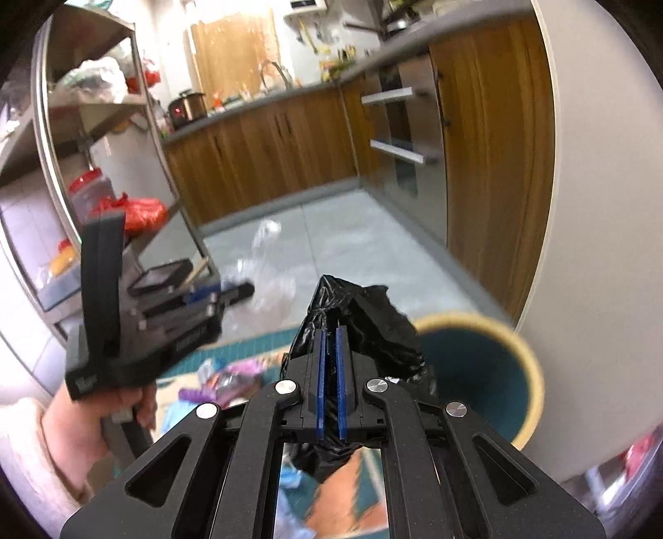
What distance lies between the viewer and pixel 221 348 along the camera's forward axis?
0.472 metres

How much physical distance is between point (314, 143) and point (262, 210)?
22.73 inches

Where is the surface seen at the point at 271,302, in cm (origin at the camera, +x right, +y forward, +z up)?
(-6.0, 24.2, -2.7)

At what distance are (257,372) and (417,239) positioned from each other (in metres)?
0.861

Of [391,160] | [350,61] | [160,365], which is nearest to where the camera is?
[160,365]

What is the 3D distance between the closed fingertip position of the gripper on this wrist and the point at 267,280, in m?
0.125

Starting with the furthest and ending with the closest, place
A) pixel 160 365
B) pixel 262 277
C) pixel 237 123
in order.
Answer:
pixel 237 123
pixel 262 277
pixel 160 365

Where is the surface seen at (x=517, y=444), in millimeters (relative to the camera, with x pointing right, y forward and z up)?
(217, 188, -200)

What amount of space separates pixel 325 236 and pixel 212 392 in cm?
101.8

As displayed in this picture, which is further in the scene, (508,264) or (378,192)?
(378,192)

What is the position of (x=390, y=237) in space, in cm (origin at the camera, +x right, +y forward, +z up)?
(26.2, 112.8, 16.3)

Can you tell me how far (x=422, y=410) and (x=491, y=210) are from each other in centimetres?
56.3

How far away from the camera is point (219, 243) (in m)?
1.542

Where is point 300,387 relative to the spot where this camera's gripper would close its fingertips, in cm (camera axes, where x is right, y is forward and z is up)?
(-1.2, -4.6, -0.3)

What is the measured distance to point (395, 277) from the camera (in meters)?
0.898

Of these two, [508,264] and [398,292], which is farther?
[398,292]

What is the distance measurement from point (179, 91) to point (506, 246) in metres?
2.290

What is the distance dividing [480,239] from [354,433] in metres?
0.636

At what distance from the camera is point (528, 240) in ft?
1.283

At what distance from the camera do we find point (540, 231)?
0.352 metres

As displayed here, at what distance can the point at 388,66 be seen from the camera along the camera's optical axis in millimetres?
650

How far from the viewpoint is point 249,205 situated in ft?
5.385

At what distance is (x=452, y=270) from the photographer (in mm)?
788

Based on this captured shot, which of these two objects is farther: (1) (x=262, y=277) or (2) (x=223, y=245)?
(2) (x=223, y=245)

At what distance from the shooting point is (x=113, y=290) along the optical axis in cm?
10.6

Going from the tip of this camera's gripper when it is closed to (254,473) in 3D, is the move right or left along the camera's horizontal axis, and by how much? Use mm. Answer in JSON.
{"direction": "left", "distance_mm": 19}

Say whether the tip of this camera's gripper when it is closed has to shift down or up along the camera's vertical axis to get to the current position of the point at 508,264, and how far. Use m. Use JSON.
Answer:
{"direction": "up", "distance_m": 0.057}
